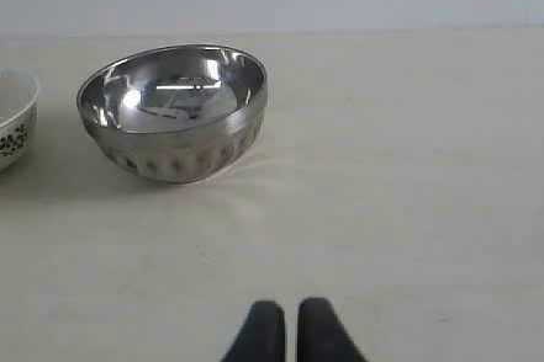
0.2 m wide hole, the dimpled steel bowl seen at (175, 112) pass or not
yes
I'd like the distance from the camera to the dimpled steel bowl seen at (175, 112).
The camera is 47.5 cm from the dimpled steel bowl seen at (175, 112).
